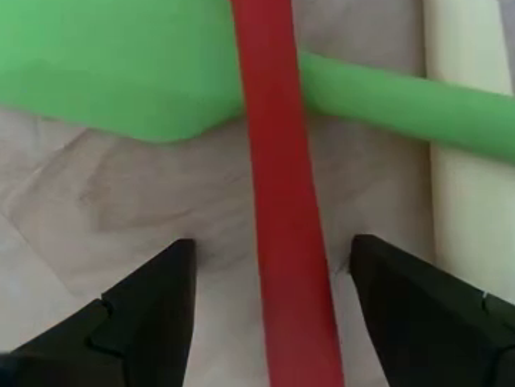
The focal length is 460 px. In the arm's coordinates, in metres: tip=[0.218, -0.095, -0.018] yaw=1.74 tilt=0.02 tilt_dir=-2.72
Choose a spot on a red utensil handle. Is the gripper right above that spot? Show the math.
Red utensil handle: pixel (280, 182)
Where the gripper would land: (273, 253)
Error right in the image ≈ -0.001 m
Error up in the image ≈ 0.023 m
Image right, in the arm's axes = (cos(yaw), sin(yaw)) = (cos(1.74), sin(1.74)) = (-0.168, 0.986)
Image up, in the arm's axes = (-sin(yaw), cos(yaw)) = (-0.986, -0.168)
Move = error right × image right + error up × image up = -0.001 × (-0.168, 0.986) + 0.023 × (-0.986, -0.168) = (-0.023, -0.005) m
Target = tip + move = (0.218, -0.095) + (-0.023, -0.005) = (0.195, -0.100) m
Length of the move = √((-0.023)² + (-0.005)²) = 0.024 m
Lined up (within 0.02 m)? 0.024 ≥ 0.02, so no
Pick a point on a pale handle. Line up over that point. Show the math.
Pale handle: pixel (485, 222)
Where the gripper would land: (273, 253)
Error right in the image ≈ 0.036 m
Error up in the image ≈ 0.017 m
Image right, in the arm's axes = (cos(yaw), sin(yaw)) = (cos(1.74), sin(1.74)) = (-0.168, 0.986)
Image up, in the arm's axes = (-sin(yaw), cos(yaw)) = (-0.986, -0.168)
Move = error right × image right + error up × image up = 0.036 × (-0.168, 0.986) + 0.017 × (-0.986, -0.168) = (-0.023, 0.033) m
Target = tip + move = (0.218, -0.095) + (-0.023, 0.033) = (0.195, -0.062) m
Length of the move = √((-0.023)² + 0.033²) = 0.040 m
Lined up before the move (within 0.02 m)? 0.040 ≥ 0.02, so no
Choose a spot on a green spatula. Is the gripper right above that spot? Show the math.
Green spatula: pixel (99, 39)
Where the gripper would land: (273, 253)
Error right in the image ≈ -0.036 m
Error up in the image ≈ 0.049 m
Image right, in the arm's axes = (cos(yaw), sin(yaw)) = (cos(1.74), sin(1.74)) = (-0.168, 0.986)
Image up, in the arm's axes = (-sin(yaw), cos(yaw)) = (-0.986, -0.168)
Move = error right × image right + error up × image up = -0.036 × (-0.168, 0.986) + 0.049 × (-0.986, -0.168) = (-0.042, -0.044) m
Target = tip + move = (0.218, -0.095) + (-0.042, -0.044) = (0.176, -0.139) m
Length of the move = √((-0.042)² + (-0.044)²) = 0.061 m
Lined up (within 0.02 m)? 0.061 ≥ 0.02, so no
